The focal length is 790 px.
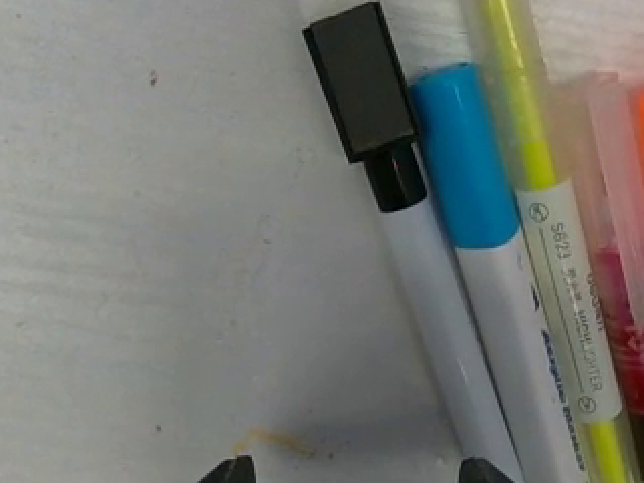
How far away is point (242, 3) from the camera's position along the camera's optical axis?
0.451 feet

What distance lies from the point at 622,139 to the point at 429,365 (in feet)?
0.181

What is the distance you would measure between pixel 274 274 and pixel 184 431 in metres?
0.038

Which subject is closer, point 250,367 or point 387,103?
point 387,103

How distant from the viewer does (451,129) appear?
0.134 metres

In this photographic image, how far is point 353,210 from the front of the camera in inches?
5.77

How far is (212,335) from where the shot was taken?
152mm

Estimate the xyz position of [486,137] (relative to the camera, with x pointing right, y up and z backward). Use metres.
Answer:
(0.027, 0.017, -0.134)

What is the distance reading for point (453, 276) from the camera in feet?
0.482

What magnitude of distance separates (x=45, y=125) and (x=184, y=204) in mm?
27

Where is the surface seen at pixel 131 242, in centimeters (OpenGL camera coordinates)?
(-3.5, -0.1, -14.7)

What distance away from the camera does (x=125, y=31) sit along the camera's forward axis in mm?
138

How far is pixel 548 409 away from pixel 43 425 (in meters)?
0.099

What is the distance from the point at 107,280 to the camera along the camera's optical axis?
0.149 meters

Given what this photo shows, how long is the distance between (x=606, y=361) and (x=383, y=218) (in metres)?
0.051

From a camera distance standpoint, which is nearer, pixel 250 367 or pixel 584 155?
pixel 584 155

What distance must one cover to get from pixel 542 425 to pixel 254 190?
70 millimetres

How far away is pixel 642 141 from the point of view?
13.6 centimetres

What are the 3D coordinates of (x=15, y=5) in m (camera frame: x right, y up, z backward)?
(-0.050, 0.038, -0.137)

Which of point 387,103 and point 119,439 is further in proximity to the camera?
point 119,439

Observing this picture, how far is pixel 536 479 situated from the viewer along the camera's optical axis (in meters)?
0.154
